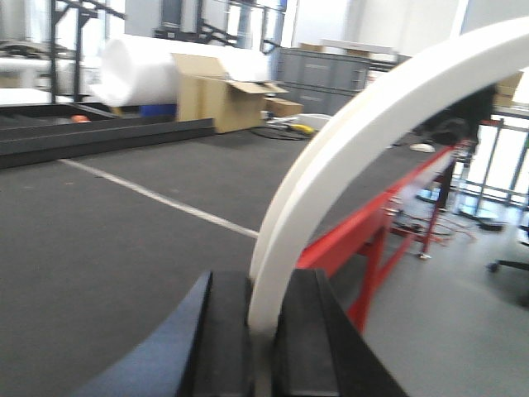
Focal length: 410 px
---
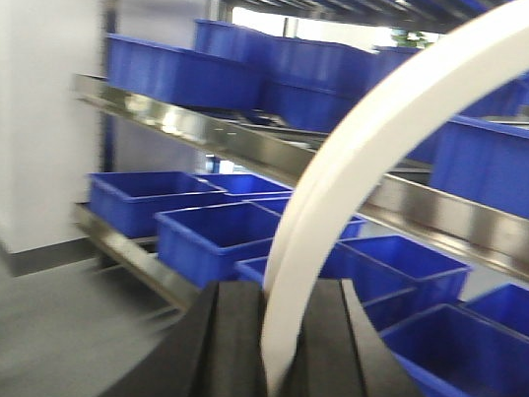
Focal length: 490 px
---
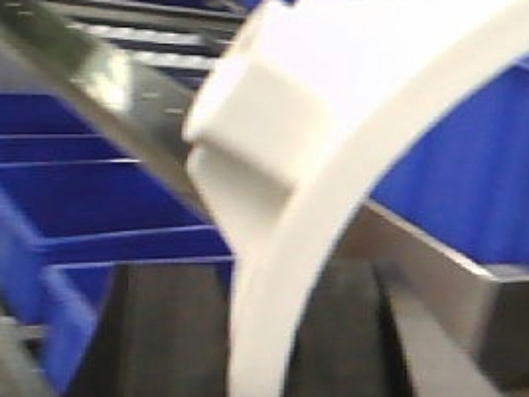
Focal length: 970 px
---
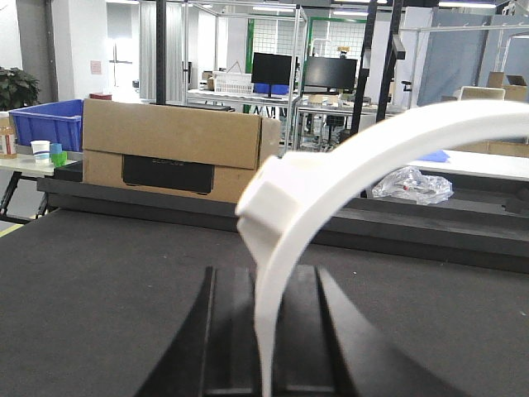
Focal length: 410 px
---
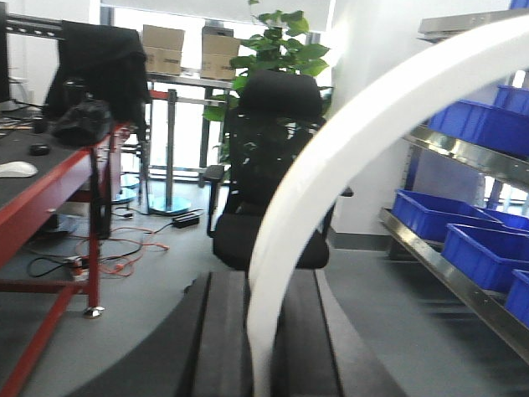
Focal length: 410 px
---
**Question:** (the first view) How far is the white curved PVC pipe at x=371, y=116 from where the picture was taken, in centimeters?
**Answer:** The white curved PVC pipe at x=371, y=116 is at a depth of 8.1 centimetres.

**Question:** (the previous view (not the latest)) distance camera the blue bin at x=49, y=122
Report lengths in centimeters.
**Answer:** The distance from the camera to the blue bin at x=49, y=122 is 165.7 centimetres.

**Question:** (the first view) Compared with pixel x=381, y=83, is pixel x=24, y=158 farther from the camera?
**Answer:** yep

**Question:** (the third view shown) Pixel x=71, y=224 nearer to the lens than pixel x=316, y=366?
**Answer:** nope

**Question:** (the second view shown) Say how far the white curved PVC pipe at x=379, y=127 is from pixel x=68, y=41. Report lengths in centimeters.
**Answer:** The white curved PVC pipe at x=379, y=127 and pixel x=68, y=41 sit about 228.2 centimetres from each other.

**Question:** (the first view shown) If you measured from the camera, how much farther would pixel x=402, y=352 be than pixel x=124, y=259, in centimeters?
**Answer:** The camera's distance to pixel x=402, y=352 is greater than its distance to pixel x=124, y=259 by 171.3 centimetres.

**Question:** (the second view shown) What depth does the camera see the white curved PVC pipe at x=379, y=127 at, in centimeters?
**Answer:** The distance between the lens and the white curved PVC pipe at x=379, y=127 is 7.9 centimetres.

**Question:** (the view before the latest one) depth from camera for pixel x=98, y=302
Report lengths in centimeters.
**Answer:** The depth at pixel x=98, y=302 is 68.6 centimetres.

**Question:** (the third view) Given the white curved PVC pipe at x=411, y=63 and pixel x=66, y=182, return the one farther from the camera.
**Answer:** Of the white curved PVC pipe at x=411, y=63 and pixel x=66, y=182, the more distant from the viewpoint is pixel x=66, y=182.

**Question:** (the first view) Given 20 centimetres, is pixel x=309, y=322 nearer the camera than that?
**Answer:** yep

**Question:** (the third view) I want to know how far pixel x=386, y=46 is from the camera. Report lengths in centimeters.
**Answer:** The distance between the camera and pixel x=386, y=46 comes out to 8.9 centimetres.

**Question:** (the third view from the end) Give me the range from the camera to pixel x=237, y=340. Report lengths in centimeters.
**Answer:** The z-distance from the camera to pixel x=237, y=340 is 9.4 centimetres.

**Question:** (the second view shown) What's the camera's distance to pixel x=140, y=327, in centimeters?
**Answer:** The estimated depth of pixel x=140, y=327 from the camera is 202.4 centimetres.

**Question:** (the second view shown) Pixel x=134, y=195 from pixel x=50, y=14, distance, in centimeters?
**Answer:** The distance from pixel x=134, y=195 to pixel x=50, y=14 is 83.5 centimetres.

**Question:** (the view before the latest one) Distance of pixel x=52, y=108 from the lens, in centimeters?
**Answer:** In camera coordinates, pixel x=52, y=108 has a depth of 187.5 centimetres.

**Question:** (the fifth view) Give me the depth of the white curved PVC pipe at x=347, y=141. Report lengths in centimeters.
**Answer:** From where the picture was taken, the white curved PVC pipe at x=347, y=141 is about 7.3 centimetres away.

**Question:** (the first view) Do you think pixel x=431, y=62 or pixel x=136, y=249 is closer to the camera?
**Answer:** In the comparison between pixel x=431, y=62 and pixel x=136, y=249, the closer to the camera is pixel x=431, y=62.

